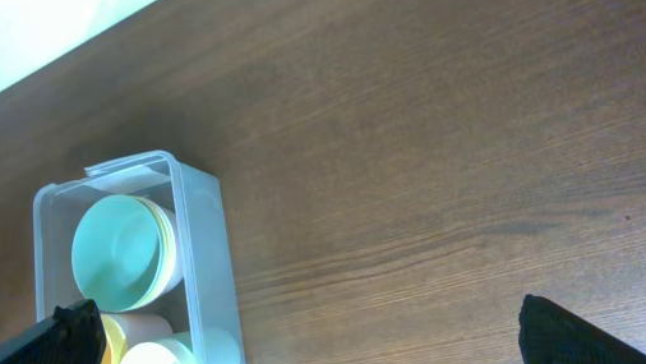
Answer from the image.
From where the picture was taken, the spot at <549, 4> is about 15.3 inches away.
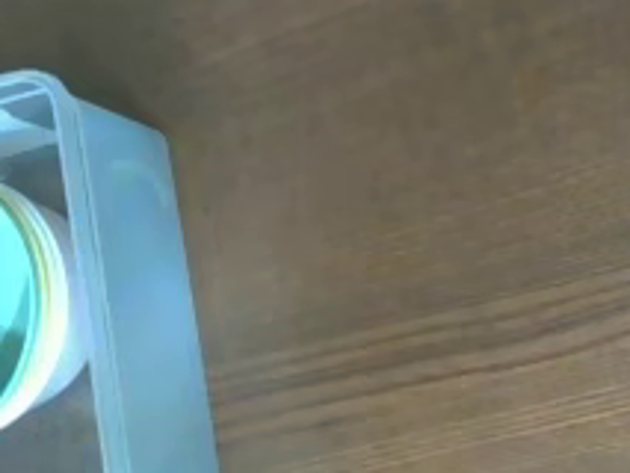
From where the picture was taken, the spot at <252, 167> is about 18.2 inches away.
